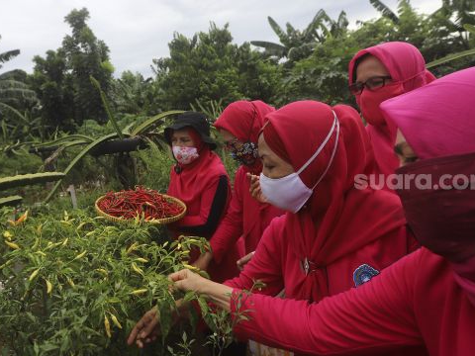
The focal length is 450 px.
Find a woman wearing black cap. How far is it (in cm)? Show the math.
Position in the image: (198, 185)
Opposite edges: (186, 112), (218, 280)
Span in the image = √((218 - 186)² + (280 - 112)²) = 171 px
Real span ≈ 80.2 cm
Distance from the camera = focal length · real span / span in the image = 450 · 80.2 / 171 = 211.1 cm
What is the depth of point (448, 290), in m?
0.888
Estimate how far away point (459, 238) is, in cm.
81.7
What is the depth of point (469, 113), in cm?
80.2
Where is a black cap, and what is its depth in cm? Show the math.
Position in the image: (193, 124)
Opposite edges: (166, 127), (210, 131)
Span in the image = √((210 - 166)² + (131 - 127)²) = 44 px
Real span ≈ 20.6 cm
Distance from the camera = focal length · real span / span in the image = 450 · 20.6 / 44 = 210.7 cm
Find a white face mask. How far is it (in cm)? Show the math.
Position in the image: (293, 182)
Opposite edges: (273, 205), (339, 127)
Span in the image = √((339 - 273)² + (205 - 127)²) = 102 px
Real span ≈ 28.3 cm
Distance from the camera = focal length · real span / span in the image = 450 · 28.3 / 102 = 124.9 cm
